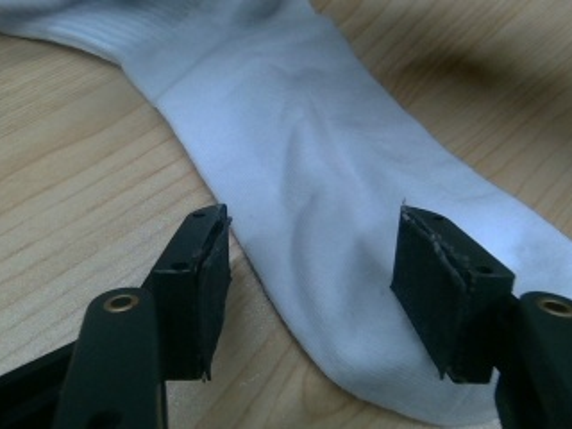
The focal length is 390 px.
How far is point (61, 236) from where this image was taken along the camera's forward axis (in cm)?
11.2

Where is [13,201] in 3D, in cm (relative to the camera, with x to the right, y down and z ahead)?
(-8.4, -0.4, 11.7)

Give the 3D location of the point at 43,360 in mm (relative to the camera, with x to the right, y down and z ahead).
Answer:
(-39, 24, 61)

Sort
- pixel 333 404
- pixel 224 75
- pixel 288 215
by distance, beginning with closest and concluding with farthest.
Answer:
pixel 333 404, pixel 288 215, pixel 224 75

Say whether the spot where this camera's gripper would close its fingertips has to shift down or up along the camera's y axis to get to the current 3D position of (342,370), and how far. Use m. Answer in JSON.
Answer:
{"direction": "down", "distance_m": 0.028}

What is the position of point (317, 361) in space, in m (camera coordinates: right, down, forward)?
(0.008, 0.037, 0.097)

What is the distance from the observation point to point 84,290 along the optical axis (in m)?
0.10

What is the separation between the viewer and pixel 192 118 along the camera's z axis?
0.445ft

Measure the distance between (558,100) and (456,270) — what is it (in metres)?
0.13

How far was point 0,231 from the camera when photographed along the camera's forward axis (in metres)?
0.11

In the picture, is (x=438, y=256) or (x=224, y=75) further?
(x=224, y=75)

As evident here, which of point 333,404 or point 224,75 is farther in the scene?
point 224,75

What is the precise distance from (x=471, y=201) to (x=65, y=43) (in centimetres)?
16.2

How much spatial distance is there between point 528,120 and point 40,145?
0.579ft

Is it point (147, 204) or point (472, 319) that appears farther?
point (147, 204)

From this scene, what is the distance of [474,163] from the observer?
136mm

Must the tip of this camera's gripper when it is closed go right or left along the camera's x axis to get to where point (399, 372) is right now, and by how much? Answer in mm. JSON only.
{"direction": "right", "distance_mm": 17}

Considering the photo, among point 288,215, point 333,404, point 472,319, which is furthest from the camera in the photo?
point 288,215

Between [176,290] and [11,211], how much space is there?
8.0 cm

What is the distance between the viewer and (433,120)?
14.5cm

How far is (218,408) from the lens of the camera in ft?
0.30

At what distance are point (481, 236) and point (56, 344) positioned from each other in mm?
112

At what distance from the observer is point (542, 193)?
131 millimetres

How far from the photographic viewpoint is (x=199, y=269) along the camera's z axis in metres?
0.07

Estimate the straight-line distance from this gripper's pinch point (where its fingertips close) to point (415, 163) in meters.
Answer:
0.04

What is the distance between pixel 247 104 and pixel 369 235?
70 mm

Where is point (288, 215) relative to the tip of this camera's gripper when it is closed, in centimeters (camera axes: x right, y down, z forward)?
(-0.6, -0.7, 0.2)
